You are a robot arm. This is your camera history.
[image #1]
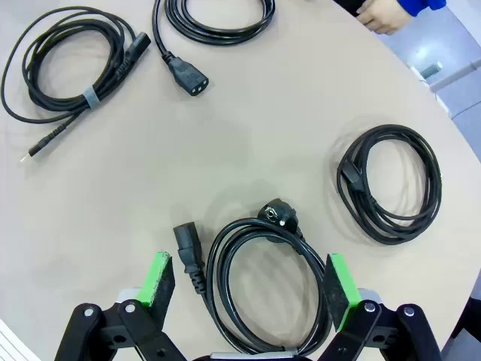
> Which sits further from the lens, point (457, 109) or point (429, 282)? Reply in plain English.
Of point (429, 282) and point (457, 109), the one sitting further away is point (457, 109).
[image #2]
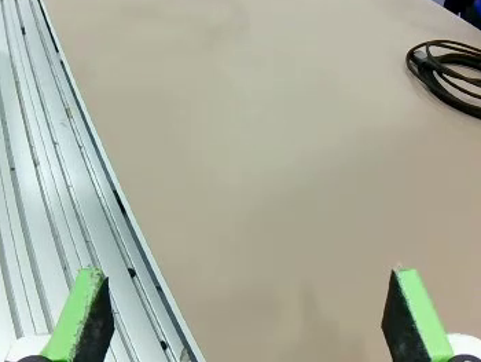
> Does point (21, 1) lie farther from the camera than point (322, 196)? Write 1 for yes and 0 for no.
1
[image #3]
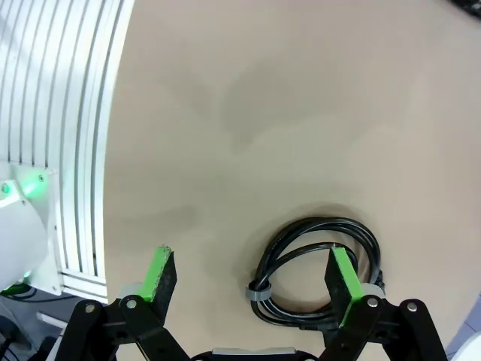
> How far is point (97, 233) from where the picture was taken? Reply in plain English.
Looking through the camera, point (97, 233) is about 378mm away.
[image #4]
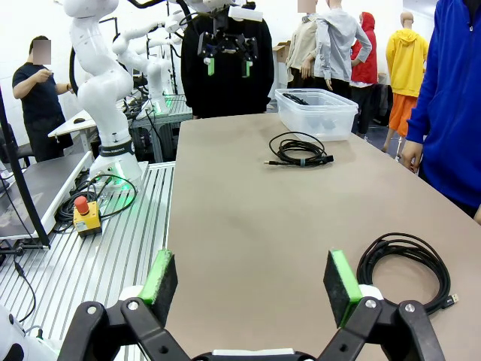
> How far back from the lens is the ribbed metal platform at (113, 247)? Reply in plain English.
The distance from the camera to the ribbed metal platform at (113, 247) comes out to 637mm.
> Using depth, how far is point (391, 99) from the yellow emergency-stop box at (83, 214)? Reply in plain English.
Point (391, 99) and the yellow emergency-stop box at (83, 214) sit about 4226mm from each other.
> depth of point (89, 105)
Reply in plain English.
The camera sees point (89, 105) at a depth of 747mm.
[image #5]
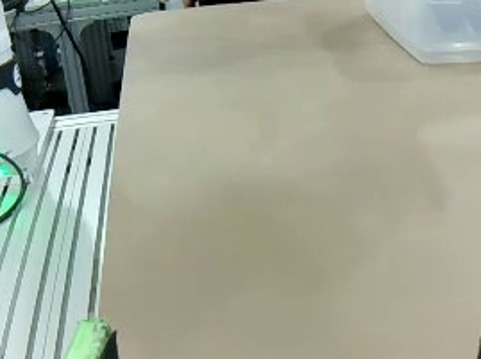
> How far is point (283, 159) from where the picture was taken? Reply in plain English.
The camera is separated from point (283, 159) by 599mm.
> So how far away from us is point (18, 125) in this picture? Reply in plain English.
Point (18, 125) has a depth from the camera of 950mm.
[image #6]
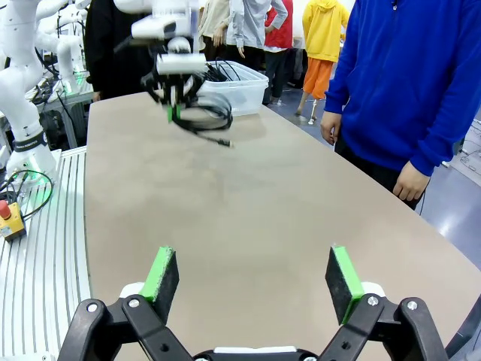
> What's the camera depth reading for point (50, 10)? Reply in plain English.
The depth of point (50, 10) is 1133mm.
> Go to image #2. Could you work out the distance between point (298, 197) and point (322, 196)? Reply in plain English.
Point (298, 197) and point (322, 196) sit about 19mm from each other.
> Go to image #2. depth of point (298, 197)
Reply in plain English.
Point (298, 197) lies at roughly 365mm from the camera.
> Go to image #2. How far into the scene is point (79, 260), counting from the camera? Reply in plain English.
Seen from the camera, point (79, 260) lies at a depth of 468mm.
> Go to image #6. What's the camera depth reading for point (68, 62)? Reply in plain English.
The distance between the lens and point (68, 62) is 1497mm.
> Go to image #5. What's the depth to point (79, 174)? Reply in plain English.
The range from the camera to point (79, 174) is 922mm.
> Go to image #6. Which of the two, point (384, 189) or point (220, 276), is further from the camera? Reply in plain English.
Depth comparison of point (384, 189) and point (220, 276): the farther is point (384, 189).
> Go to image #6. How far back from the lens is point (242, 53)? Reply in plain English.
Point (242, 53) is at a depth of 1952mm.
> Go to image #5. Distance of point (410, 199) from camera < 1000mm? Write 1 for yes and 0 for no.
1
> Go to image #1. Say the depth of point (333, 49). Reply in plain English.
The estimated depth of point (333, 49) from the camera is 291mm.
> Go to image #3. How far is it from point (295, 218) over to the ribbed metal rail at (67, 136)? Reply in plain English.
The ribbed metal rail at (67, 136) lies at a distance from point (295, 218) of about 336mm.
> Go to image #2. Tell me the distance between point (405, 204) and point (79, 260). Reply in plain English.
A string stretched from point (405, 204) to point (79, 260) would measure 310mm.
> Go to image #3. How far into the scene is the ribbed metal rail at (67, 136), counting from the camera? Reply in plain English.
The scene depth at the ribbed metal rail at (67, 136) is 336mm.
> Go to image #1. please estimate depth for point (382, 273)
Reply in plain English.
The z-distance from the camera to point (382, 273) is 271mm.
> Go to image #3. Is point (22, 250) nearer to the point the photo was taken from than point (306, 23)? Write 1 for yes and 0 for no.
0
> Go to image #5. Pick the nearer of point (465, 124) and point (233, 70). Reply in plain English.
In the depth comparison of point (465, 124) and point (233, 70), the closer one is point (465, 124).
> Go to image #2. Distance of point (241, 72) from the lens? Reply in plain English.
Point (241, 72) sits 489mm from the camera.
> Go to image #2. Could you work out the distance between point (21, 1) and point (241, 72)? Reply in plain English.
The direct distance between point (21, 1) and point (241, 72) works out to 688mm.
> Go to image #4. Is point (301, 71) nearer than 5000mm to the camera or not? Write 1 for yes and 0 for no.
1
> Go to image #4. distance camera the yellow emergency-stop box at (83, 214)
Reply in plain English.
The yellow emergency-stop box at (83, 214) is at a depth of 658mm.
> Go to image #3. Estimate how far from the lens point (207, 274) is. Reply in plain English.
The distance between the lens and point (207, 274) is 247mm.
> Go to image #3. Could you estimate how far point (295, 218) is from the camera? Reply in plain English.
Point (295, 218) sits 238mm from the camera.
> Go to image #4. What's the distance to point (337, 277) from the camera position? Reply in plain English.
The z-distance from the camera to point (337, 277) is 121mm.
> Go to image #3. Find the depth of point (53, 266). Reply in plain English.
The distance between the lens and point (53, 266) is 378mm.
